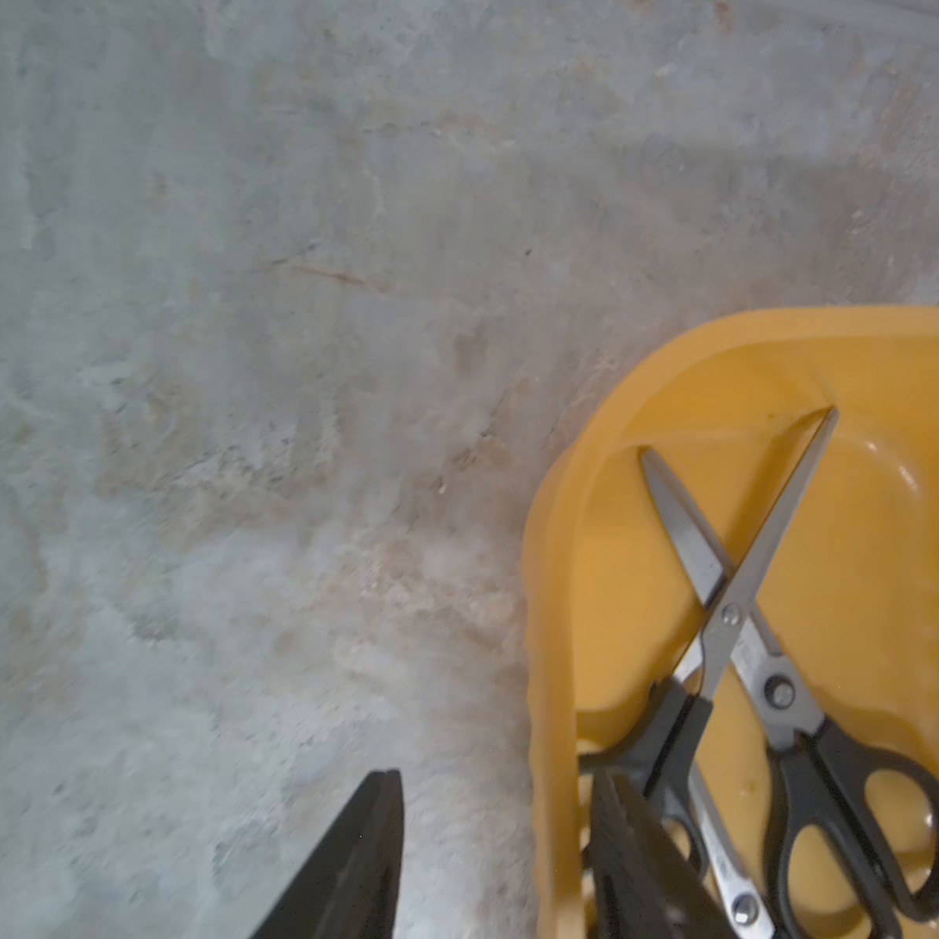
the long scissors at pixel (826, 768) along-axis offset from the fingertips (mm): 46
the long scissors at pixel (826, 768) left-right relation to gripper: right
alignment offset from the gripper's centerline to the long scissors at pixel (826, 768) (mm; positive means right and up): 100, -57
